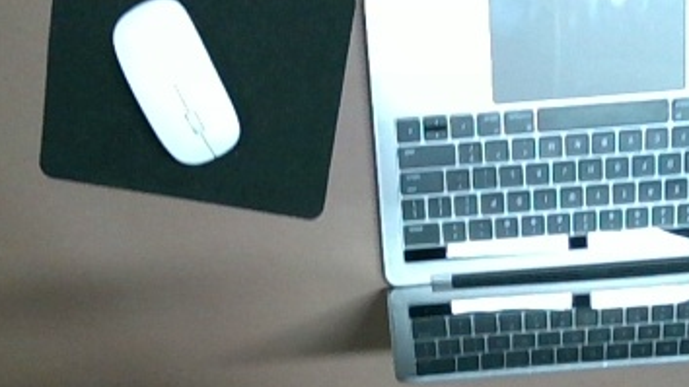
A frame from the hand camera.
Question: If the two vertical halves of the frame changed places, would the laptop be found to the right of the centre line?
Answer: no

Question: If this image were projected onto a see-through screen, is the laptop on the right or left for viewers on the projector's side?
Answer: right

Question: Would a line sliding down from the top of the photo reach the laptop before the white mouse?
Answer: no

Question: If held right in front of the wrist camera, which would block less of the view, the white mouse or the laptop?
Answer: the white mouse

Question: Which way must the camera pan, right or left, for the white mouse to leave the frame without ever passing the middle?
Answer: right

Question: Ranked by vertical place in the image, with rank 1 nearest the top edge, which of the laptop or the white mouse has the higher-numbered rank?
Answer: the laptop

